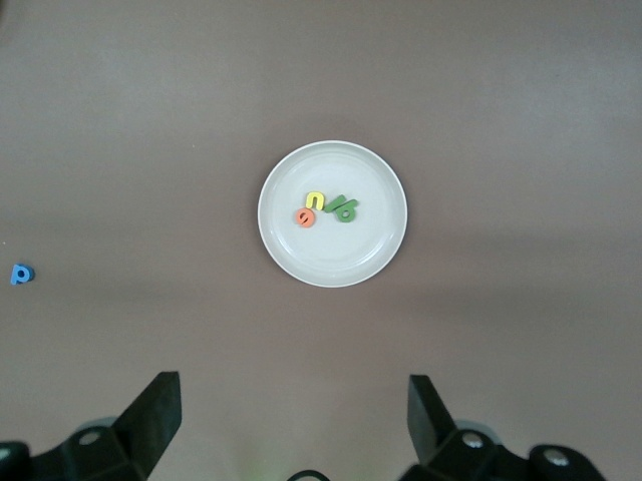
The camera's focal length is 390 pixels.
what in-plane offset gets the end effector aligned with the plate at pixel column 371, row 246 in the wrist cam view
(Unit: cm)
8.2 cm right and 1.0 cm up in the tool frame.

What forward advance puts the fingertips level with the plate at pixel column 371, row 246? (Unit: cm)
Roughly 38.3 cm ahead of the tips.

